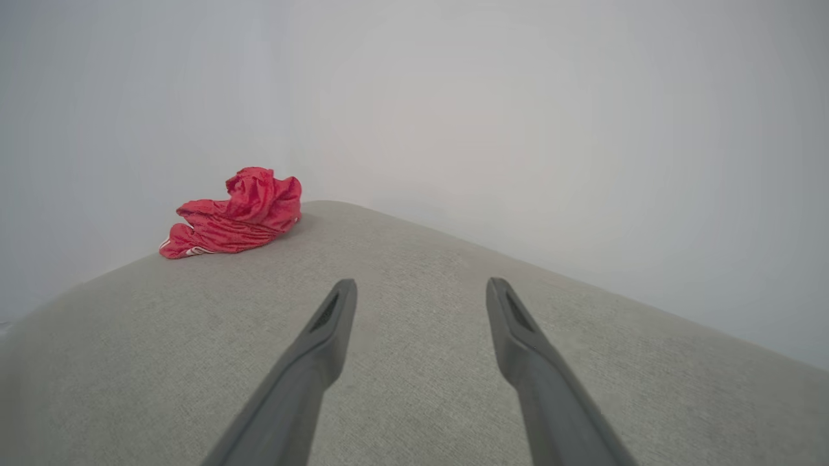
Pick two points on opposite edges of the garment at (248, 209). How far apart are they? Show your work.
Actual size ≈ 21.6 cm
Opposite edges: (166, 257), (298, 181)
Apparent size = √((298 - 166)² + (257 - 181)²) = 152 px
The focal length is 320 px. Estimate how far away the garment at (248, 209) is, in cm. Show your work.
Distance from the camera = focal length × actual size / apparent size = 320 × 21.6 / 152 = 45.5 cm
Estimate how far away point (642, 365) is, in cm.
28.4
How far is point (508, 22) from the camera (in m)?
0.485
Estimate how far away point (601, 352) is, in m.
0.296
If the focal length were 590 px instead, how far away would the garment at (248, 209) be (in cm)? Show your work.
Distance from the camera = focal length × actual size / apparent size = 590 × 21.6 / 152 = 83.8 cm
